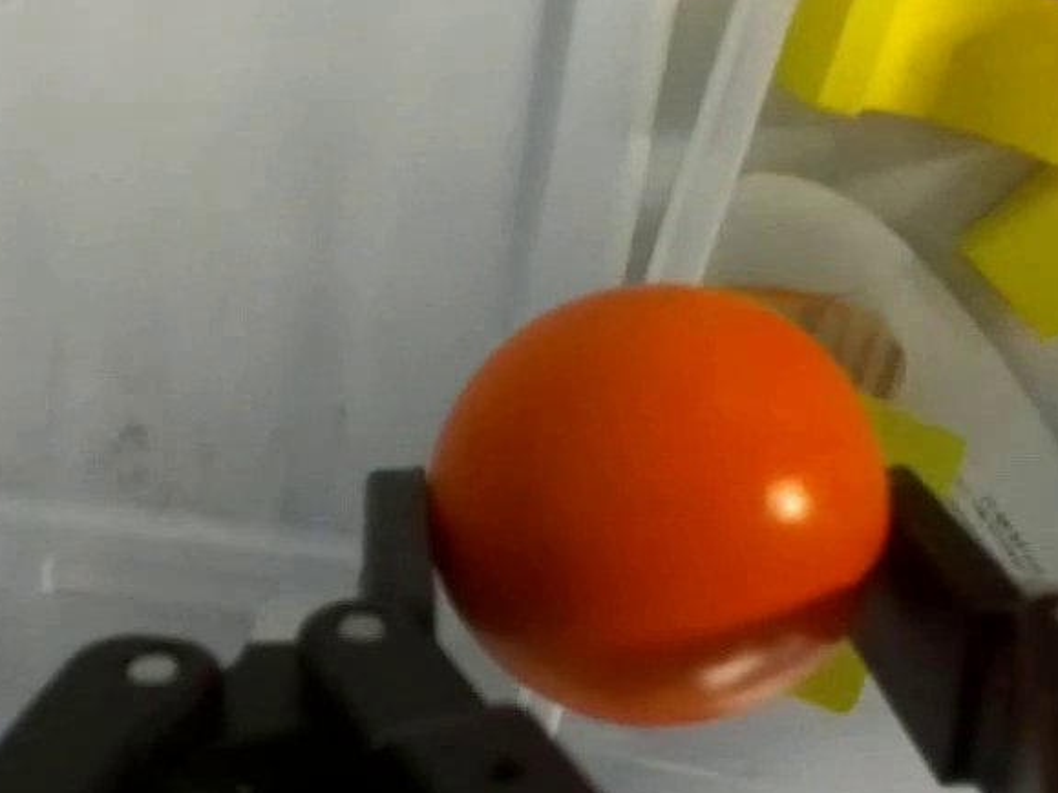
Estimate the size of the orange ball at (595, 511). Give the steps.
Physical size ≈ 5.0 cm
Opposite edges: (433, 524), (889, 489)
Size in the image = √((889 − 433)² + (524 − 489)²) = 457 px
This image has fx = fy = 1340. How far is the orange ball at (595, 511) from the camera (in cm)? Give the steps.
Depth = focal length × physical size / size in the image = 1340 × 5.0 / 457 = 14.7 cm
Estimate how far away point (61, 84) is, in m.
0.307
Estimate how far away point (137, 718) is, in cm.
10.9
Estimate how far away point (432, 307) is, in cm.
32.0
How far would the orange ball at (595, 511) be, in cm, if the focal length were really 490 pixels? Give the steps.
Depth = focal length × physical size / size in the image = 490 × 5.0 / 457 = 5.4 cm
